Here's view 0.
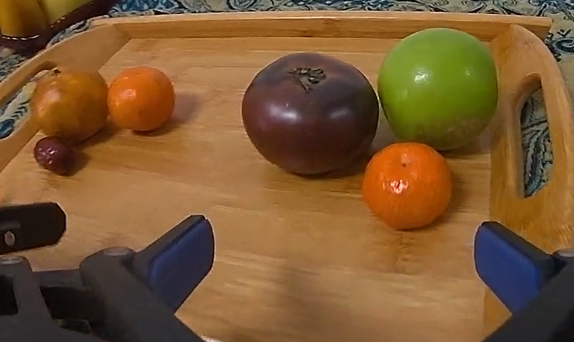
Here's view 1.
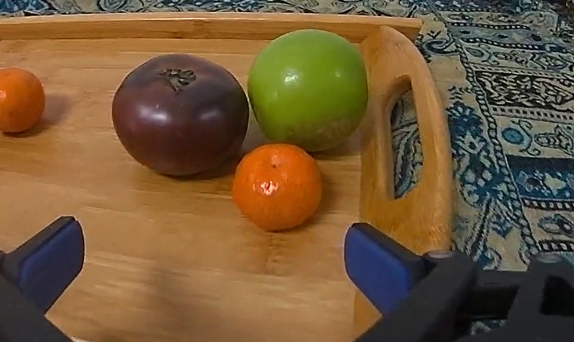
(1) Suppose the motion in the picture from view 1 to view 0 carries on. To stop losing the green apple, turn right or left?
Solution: Right.
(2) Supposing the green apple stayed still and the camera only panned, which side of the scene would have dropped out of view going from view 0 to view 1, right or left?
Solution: Left.
